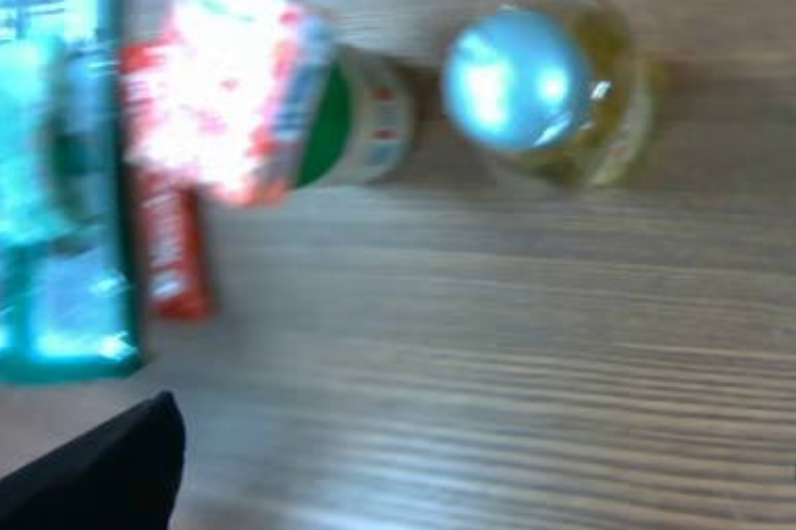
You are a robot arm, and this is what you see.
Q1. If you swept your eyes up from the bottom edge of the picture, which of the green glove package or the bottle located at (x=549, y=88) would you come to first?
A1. The green glove package

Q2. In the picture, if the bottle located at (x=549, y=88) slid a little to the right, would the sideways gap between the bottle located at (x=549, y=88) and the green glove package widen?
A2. Yes

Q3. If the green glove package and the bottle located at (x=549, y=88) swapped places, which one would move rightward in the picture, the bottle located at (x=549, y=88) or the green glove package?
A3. The green glove package

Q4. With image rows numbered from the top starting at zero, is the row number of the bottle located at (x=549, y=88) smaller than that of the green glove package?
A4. Yes

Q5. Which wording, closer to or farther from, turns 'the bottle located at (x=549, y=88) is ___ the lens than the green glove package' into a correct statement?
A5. Closer to

